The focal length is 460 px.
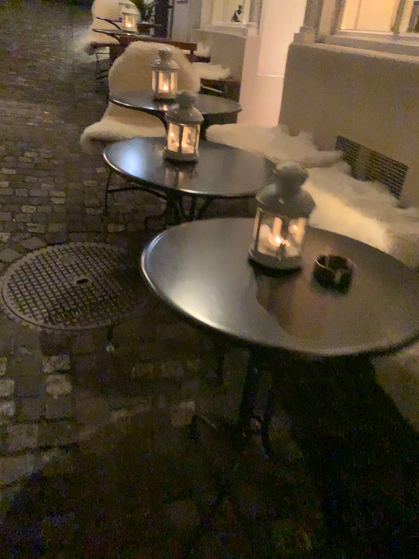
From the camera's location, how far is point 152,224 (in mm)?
2645

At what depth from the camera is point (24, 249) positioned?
236cm

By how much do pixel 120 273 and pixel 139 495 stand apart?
116cm

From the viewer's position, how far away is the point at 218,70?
328cm

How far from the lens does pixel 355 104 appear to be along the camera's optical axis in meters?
1.97

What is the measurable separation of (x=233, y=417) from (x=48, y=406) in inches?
24.4

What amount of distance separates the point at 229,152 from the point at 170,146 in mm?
270

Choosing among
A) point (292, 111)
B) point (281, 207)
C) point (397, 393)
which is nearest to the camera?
point (281, 207)

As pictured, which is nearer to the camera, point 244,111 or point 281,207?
point 281,207

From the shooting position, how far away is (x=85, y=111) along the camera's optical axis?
4508 mm

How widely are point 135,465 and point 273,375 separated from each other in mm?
570

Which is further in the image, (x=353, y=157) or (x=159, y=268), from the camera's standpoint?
(x=353, y=157)

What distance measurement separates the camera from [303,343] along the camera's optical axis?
28.5 inches

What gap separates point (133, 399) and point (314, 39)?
2015 mm

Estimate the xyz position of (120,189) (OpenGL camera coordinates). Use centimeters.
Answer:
(-57, 54, -300)

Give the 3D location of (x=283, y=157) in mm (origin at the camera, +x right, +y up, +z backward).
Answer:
(354, 548, -2189)

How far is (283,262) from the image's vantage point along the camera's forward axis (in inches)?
36.9

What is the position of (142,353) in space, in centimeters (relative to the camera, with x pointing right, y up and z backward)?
(-26, -31, -180)

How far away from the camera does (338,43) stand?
2236 millimetres

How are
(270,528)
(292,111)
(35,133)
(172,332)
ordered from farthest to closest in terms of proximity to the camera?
1. (35,133)
2. (292,111)
3. (172,332)
4. (270,528)

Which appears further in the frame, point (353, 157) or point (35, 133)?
point (35, 133)

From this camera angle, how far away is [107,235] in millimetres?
2537

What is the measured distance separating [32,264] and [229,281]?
164 centimetres
